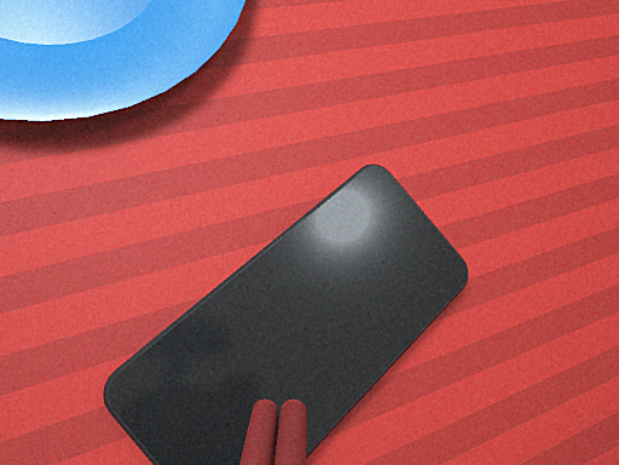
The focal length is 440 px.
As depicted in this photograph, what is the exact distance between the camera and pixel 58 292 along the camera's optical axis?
17.4cm

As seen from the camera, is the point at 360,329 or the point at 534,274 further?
the point at 534,274

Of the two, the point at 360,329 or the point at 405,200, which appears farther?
the point at 405,200

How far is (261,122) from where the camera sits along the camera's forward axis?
213 millimetres

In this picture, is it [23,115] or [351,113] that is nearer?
[23,115]

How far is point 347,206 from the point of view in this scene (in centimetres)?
20.6

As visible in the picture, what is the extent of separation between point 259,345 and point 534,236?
0.16 metres

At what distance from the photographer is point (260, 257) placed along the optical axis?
7.48 inches

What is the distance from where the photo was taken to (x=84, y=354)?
17.2cm

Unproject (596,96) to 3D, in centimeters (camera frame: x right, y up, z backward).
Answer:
(18.2, 8.6, -27.6)

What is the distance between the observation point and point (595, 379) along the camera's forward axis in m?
0.23

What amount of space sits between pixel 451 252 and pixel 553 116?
121 mm

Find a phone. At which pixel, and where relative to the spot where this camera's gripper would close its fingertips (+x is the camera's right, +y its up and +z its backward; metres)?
(293,327), offset (0.002, 0.016, -0.056)

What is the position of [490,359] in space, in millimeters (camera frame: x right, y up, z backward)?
(90, -63, -216)

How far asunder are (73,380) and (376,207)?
14.8cm

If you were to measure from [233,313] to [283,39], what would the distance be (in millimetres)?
143

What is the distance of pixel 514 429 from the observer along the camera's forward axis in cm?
21.1

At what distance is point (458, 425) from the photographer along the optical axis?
0.20 m
